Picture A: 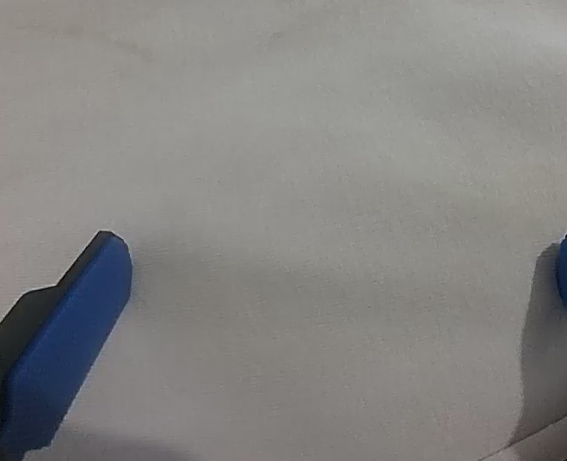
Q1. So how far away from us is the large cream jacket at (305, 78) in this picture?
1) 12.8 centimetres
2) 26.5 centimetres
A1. 1

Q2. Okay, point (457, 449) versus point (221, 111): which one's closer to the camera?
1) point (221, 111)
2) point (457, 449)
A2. 2

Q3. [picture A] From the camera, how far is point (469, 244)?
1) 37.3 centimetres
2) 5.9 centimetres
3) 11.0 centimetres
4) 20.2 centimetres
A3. 3

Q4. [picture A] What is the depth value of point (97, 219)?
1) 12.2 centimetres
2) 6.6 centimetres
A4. 1

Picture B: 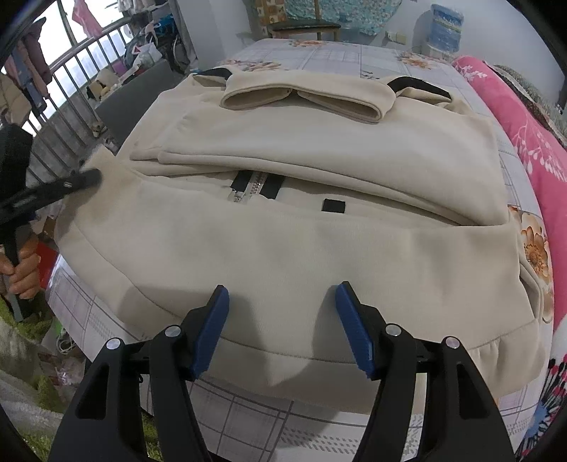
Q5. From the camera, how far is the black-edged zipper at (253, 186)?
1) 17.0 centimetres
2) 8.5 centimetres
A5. 1

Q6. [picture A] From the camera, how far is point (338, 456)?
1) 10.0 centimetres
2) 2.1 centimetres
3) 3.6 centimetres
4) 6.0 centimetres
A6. 1

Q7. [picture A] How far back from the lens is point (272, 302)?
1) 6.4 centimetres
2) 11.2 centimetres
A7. 2

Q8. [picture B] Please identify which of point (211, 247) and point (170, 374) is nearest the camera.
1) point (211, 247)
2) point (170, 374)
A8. 2

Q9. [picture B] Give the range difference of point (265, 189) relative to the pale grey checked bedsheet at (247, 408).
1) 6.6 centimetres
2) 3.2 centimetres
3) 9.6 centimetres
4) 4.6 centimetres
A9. 1

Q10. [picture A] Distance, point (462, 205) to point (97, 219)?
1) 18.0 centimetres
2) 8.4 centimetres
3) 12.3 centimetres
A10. 2

